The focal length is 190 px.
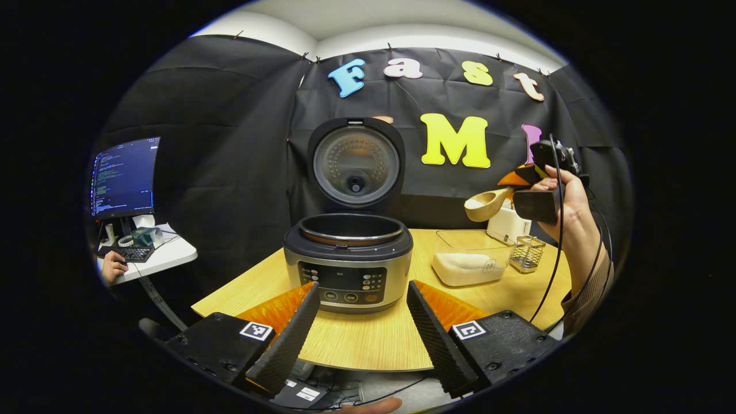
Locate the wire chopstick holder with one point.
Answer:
(527, 252)

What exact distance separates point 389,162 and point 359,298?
314mm

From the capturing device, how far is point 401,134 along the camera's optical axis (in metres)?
0.802

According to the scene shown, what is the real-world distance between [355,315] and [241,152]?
0.924 metres

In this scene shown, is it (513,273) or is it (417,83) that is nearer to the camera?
(513,273)

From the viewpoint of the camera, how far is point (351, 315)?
264mm

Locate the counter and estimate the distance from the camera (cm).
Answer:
(368,340), 20.2 cm

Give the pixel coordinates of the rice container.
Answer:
(469, 261)

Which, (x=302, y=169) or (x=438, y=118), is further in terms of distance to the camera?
(x=302, y=169)

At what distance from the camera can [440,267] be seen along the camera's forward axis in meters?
0.383

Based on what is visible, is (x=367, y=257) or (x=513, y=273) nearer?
(x=367, y=257)

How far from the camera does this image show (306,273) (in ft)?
0.763

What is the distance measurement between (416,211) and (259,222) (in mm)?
809

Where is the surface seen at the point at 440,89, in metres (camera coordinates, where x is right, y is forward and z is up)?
(0.382, 0.691, 0.702)

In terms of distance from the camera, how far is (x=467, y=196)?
0.756m

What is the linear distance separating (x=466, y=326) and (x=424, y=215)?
812mm

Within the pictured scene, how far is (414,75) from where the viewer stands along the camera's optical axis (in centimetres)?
71.4

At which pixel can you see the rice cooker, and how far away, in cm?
[349, 259], 22.4 cm

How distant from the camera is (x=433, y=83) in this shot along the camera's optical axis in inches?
27.25

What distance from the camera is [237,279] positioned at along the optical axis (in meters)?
0.313

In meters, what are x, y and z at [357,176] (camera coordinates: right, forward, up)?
(-0.021, 0.413, 0.085)
